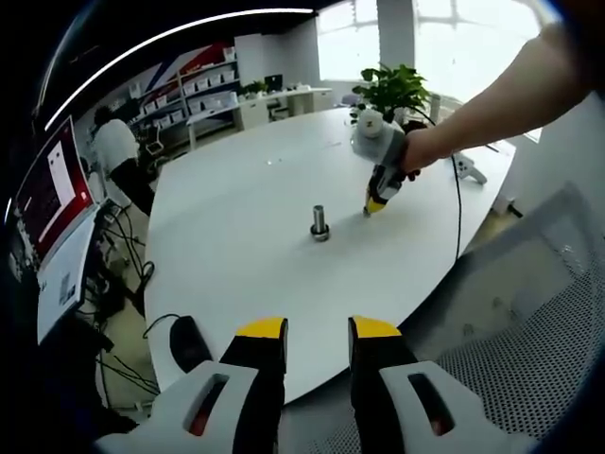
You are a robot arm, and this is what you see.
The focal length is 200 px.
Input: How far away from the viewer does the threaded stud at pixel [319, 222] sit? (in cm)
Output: ~35cm
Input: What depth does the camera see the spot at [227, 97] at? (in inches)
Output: ~97in
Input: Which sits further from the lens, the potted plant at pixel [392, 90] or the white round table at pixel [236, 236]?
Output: the potted plant
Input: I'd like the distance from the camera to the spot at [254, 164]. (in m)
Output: ~0.65m
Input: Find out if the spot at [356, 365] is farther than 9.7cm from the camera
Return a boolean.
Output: false
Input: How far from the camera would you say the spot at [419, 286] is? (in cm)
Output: ~29cm
